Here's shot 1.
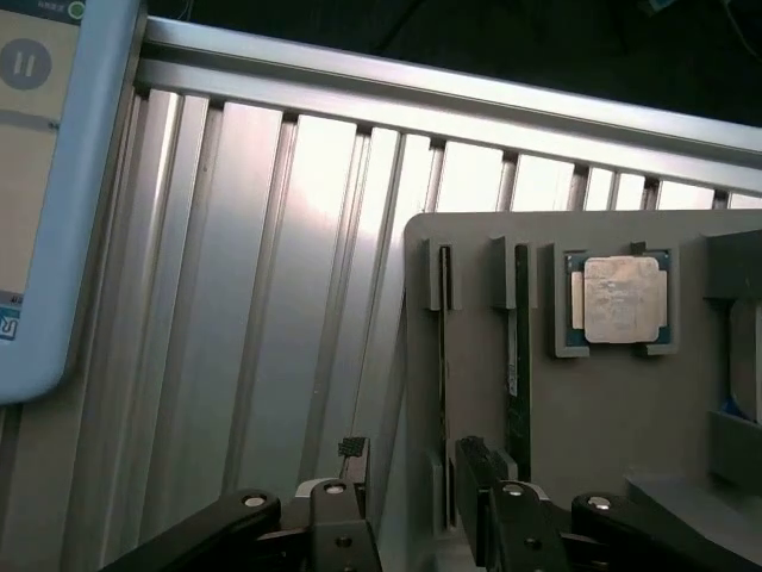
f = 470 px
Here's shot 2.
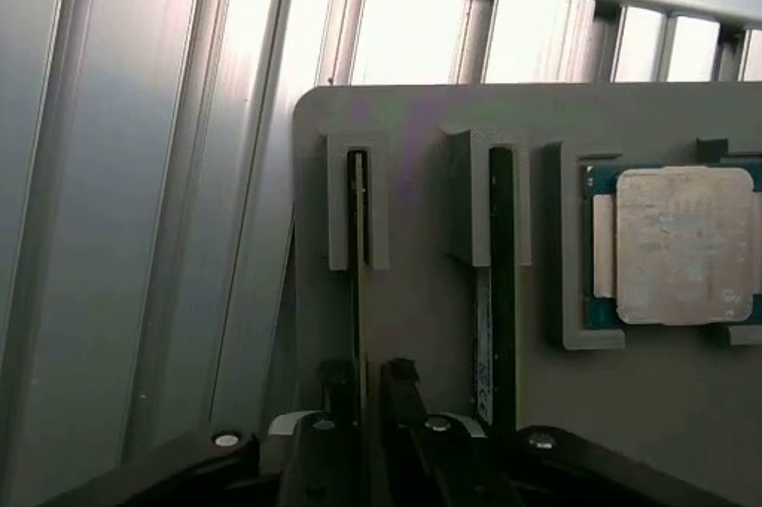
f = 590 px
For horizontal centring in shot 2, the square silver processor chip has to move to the left.
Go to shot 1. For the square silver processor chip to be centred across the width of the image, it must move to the left.
